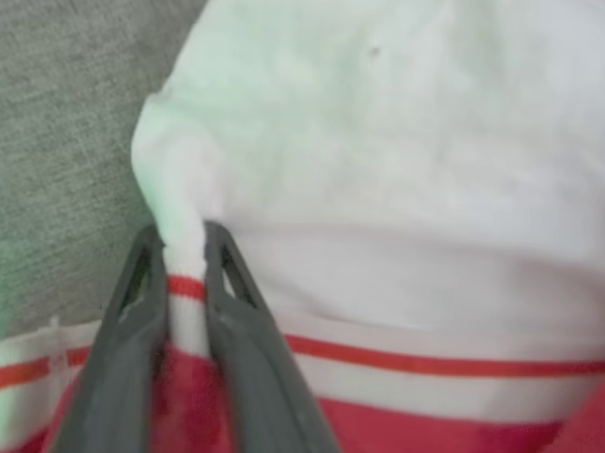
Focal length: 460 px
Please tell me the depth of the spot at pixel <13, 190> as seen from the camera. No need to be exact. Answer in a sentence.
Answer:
The camera is separated from the spot at pixel <13, 190> by 83 millimetres.
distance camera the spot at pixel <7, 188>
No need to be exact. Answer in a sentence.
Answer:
Relative to the camera, the spot at pixel <7, 188> sits at a depth of 82 millimetres.
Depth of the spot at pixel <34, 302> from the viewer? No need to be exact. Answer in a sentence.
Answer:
The estimated depth of the spot at pixel <34, 302> from the camera is 85 millimetres.
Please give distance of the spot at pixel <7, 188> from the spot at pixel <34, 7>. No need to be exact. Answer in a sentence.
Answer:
Taking depth into account, the spot at pixel <7, 188> and the spot at pixel <34, 7> are 38 millimetres apart.
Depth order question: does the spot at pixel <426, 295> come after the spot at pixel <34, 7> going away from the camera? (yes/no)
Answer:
yes
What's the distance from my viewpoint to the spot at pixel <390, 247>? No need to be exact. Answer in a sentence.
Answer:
From the lens, the spot at pixel <390, 247> is about 106 millimetres away.
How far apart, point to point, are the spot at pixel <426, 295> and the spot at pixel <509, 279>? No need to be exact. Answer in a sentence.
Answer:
Measured in 3D, the distance from the spot at pixel <426, 295> to the spot at pixel <509, 279> is 20 millimetres.
